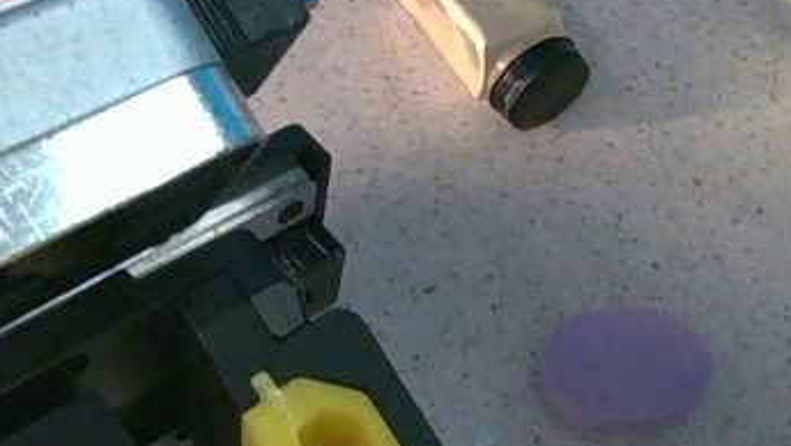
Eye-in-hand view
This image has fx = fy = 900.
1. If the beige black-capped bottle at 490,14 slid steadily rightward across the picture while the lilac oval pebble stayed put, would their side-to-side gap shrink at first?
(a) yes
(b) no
a
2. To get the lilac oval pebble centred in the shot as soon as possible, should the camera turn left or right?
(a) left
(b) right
b
